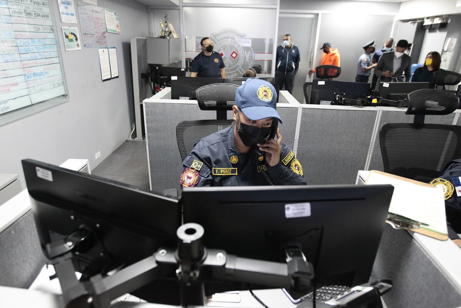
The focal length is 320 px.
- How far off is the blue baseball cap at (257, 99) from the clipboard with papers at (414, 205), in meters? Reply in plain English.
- The actual distance between the clipboard with papers at (414, 205) and the blue baseball cap at (257, 99) is close to 0.64 m.
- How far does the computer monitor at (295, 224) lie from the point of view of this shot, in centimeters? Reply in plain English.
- The camera is separated from the computer monitor at (295, 224) by 74 cm.
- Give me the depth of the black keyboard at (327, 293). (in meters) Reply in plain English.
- From where the picture was taken, the black keyboard at (327, 293) is about 1.03 m away.
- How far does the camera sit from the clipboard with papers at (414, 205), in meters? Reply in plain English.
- Relative to the camera, the clipboard with papers at (414, 205) sits at a depth of 0.95 m.
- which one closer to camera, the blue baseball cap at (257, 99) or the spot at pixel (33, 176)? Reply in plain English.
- Between the blue baseball cap at (257, 99) and the spot at pixel (33, 176), the lens is nearest to the spot at pixel (33, 176).
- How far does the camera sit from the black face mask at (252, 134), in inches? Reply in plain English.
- The depth of the black face mask at (252, 134) is 50 in.
